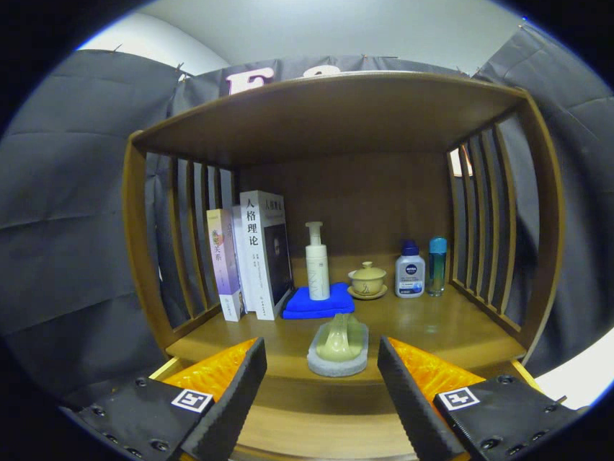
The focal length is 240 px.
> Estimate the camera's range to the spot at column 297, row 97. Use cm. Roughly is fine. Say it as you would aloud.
twenty-four centimetres
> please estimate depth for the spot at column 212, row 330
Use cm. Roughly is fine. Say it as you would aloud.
thirty-six centimetres
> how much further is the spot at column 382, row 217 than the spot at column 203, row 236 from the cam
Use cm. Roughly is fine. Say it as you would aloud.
eight centimetres
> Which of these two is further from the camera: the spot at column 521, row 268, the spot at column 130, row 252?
the spot at column 521, row 268
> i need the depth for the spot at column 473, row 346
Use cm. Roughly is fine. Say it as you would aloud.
twenty-three centimetres
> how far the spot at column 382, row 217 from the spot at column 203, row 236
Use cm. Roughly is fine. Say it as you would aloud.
forty centimetres
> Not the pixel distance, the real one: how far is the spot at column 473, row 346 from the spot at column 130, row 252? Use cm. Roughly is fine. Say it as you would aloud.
fifty centimetres
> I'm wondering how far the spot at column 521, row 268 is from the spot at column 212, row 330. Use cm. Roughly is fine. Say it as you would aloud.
one hundred fourteen centimetres
